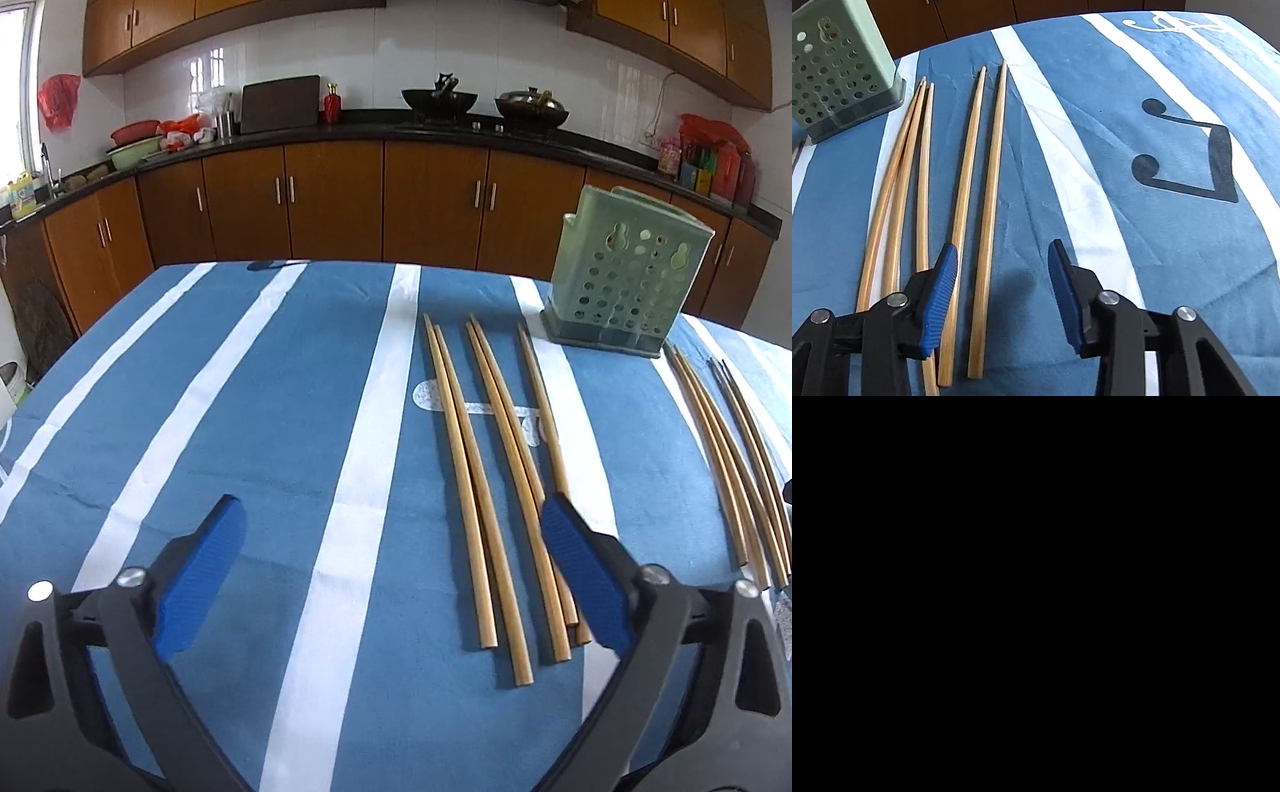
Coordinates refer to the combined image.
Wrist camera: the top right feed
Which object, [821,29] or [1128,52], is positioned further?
[1128,52]

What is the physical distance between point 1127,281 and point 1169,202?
5.7cm

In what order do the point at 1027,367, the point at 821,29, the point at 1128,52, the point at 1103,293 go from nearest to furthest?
the point at 1103,293, the point at 1027,367, the point at 821,29, the point at 1128,52

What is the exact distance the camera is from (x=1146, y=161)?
169mm

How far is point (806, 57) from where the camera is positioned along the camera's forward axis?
0.146 metres

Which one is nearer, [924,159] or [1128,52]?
[924,159]

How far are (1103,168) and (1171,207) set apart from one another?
5.1 cm

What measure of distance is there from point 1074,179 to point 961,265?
0.280 feet

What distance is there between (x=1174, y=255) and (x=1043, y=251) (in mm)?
74

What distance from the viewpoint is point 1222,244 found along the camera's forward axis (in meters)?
0.132

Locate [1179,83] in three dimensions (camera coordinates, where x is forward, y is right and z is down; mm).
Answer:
(214, 142, -105)

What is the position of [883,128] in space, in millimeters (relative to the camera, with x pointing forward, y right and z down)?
(218, -143, -65)

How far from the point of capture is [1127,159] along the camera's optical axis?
171 millimetres

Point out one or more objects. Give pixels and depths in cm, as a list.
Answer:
- pale green perforated utensil holder (830, 82): 17.9 cm

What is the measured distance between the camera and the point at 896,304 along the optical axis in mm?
72

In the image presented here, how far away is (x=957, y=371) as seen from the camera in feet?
0.364

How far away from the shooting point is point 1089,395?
0.333 ft

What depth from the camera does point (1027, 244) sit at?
0.147 meters
